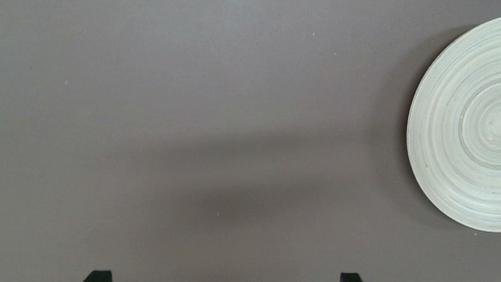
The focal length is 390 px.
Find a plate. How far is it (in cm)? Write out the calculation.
Location: (485, 136)
Opposite edges: (486, 23), (486, 230)
Apparent size = 230 - 23 = 207 px
Physical size ≈ 28.6 cm
Distance from the camera = focal length × physical size / apparent size = 390 × 28.6 / 207 = 53.9 cm
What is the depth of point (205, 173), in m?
0.550
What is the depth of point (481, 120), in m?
0.525
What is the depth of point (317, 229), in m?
0.569
